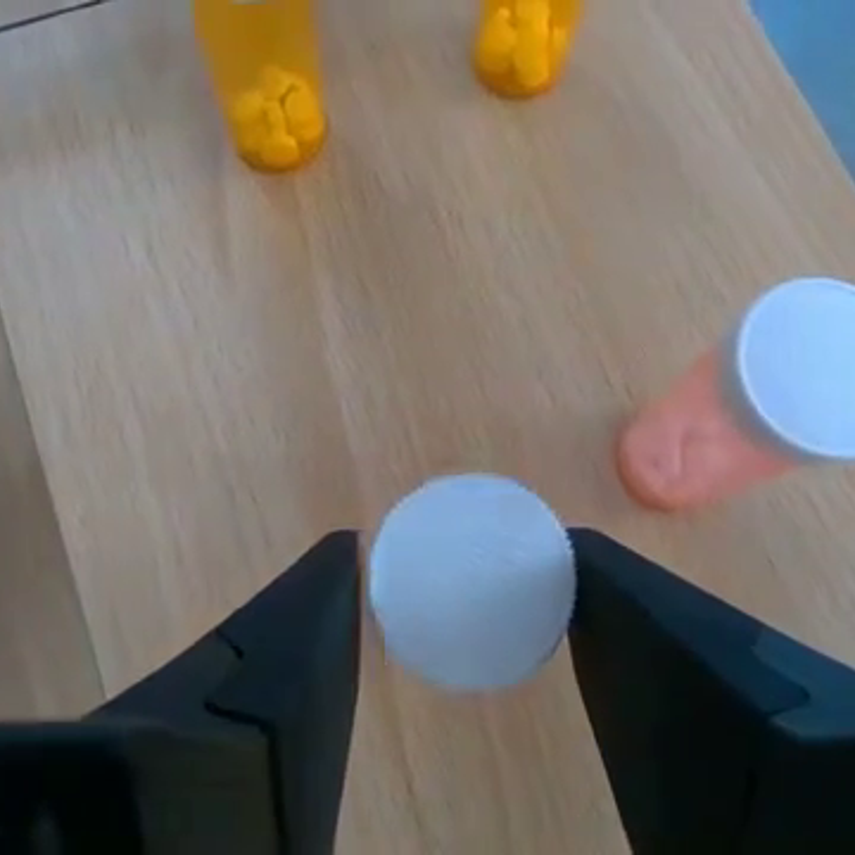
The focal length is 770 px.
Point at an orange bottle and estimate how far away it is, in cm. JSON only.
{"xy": [267, 72], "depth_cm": 15.9}
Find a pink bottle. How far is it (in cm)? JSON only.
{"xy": [799, 395], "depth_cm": 10.2}
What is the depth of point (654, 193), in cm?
17.8
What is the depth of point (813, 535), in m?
0.160
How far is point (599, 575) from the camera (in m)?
0.090
